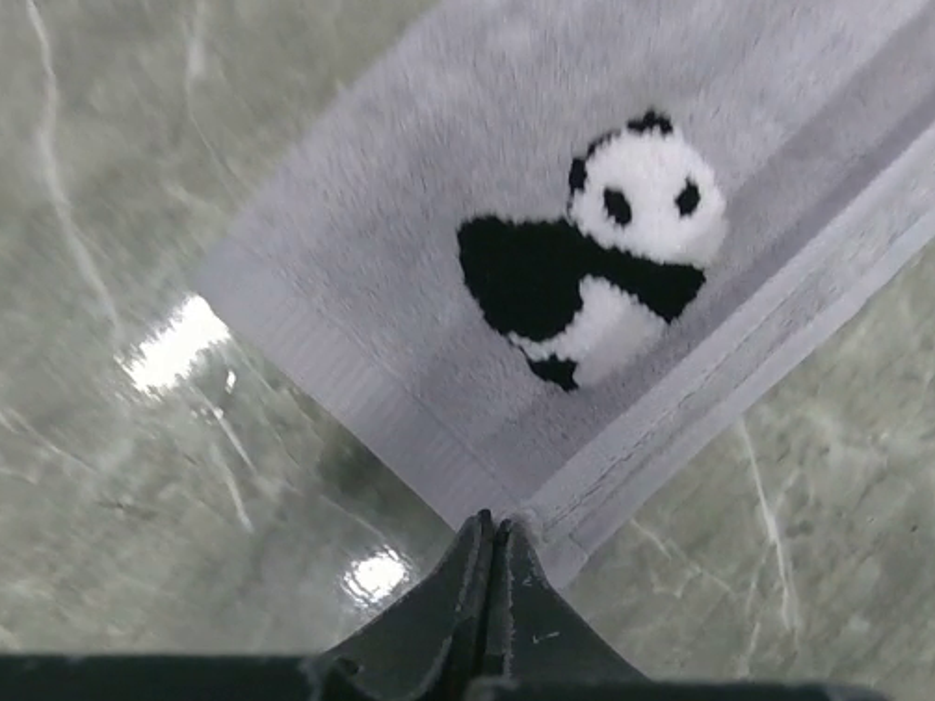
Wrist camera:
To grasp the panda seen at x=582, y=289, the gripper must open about 43 mm.
